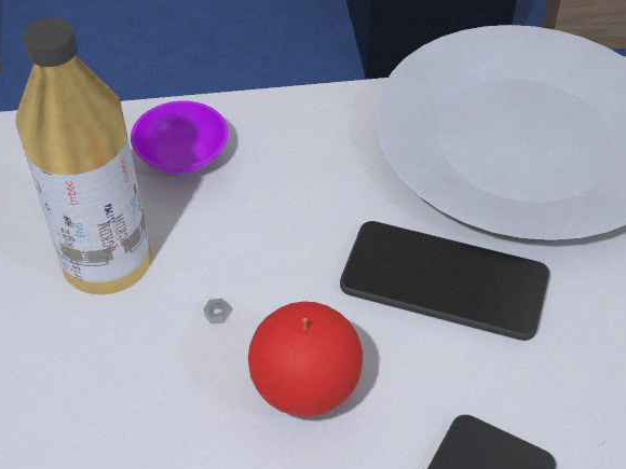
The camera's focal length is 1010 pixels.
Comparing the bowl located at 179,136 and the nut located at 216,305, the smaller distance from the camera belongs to the nut.
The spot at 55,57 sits twenty-four inches from the camera.
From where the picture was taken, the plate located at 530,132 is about thirty-three inches away.
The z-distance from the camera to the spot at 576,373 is twenty-eight inches.
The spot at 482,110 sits thirty-four inches from the camera.
